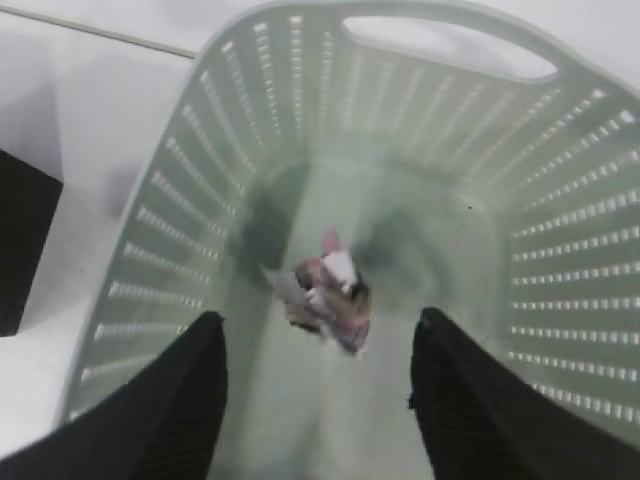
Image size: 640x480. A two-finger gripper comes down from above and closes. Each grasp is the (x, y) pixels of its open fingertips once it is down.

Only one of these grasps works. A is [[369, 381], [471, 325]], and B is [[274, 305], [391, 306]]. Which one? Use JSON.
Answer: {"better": "B", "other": "misses"}

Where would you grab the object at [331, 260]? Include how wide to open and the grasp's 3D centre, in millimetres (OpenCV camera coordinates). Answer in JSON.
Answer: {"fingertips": [[285, 329], [380, 283]], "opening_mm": 45, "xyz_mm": [5, 36, 210]}

